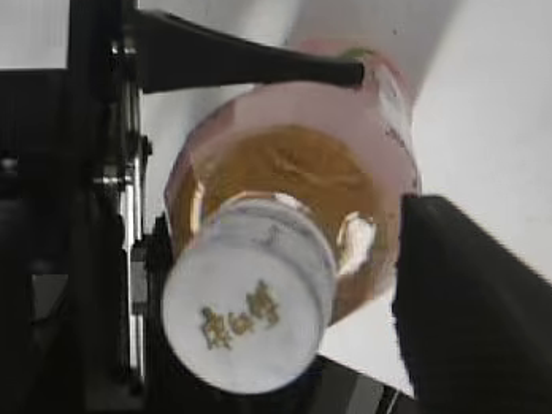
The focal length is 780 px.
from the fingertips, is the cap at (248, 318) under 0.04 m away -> yes
